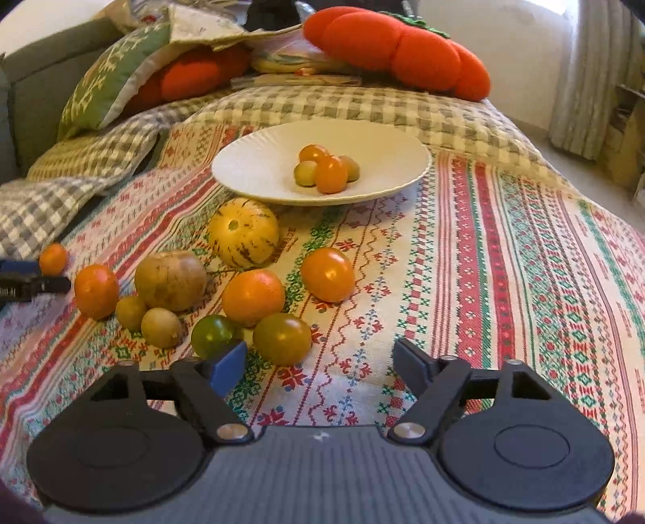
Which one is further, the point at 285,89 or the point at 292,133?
the point at 285,89

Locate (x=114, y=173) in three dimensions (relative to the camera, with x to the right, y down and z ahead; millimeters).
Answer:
(-295, -144, 340)

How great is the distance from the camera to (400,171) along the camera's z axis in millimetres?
259

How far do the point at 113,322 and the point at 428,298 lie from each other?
0.754 feet

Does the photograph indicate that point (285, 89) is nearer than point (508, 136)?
No

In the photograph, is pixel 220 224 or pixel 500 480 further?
pixel 220 224

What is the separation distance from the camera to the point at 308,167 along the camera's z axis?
27.5cm

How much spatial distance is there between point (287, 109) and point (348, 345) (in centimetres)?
33.3

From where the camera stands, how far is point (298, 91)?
395mm

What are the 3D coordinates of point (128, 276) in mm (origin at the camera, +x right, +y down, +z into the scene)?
(-166, 2, 223)

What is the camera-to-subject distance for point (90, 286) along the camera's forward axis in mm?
171

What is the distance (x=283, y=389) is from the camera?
151 millimetres

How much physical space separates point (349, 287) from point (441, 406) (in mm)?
121

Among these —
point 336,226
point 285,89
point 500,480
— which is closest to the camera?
point 500,480

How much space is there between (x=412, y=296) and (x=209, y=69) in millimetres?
595

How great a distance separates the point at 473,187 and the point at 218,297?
28.1 centimetres

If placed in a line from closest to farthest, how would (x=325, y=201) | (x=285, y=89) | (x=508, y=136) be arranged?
(x=325, y=201)
(x=508, y=136)
(x=285, y=89)

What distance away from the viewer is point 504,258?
0.724ft

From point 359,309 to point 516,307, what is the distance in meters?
0.117

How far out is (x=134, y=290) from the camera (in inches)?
8.30

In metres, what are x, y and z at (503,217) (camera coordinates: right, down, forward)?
(0.187, -0.057, 0.260)

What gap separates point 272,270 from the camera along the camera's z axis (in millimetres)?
218

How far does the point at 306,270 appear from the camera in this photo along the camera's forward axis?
189mm
